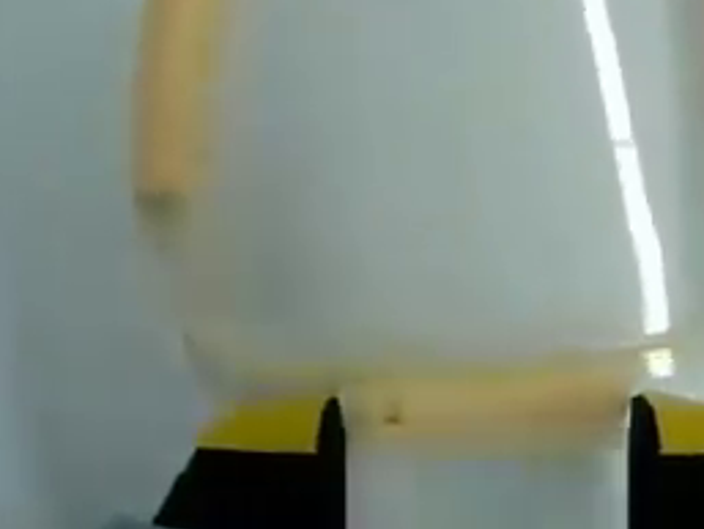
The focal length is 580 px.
Q: How far off is the spot at (x=467, y=524) from whoever took this picture? Answer in a sentence.
A: I'd say 5.1in.
Q: From this vantage point, how far off is the spot at (x=625, y=374)? Answer in a sentence.
A: It's about 4.8in away.
Q: Need depth of the spot at (x=256, y=346) from the camera. Answer in a sentence.
A: The depth is 5.2in.
Q: Find the distance between the spot at (x=53, y=398) and the camera. Answer in a sentence.
A: It's about 5.6in away.
Q: Using depth, how far is the spot at (x=256, y=346) from the spot at (x=442, y=527)? Tell me briefly.
A: Close to 2.4in.
Q: What distance is the spot at (x=543, y=250) from the camera at? Tell me briefly.
A: 4.9in or so.
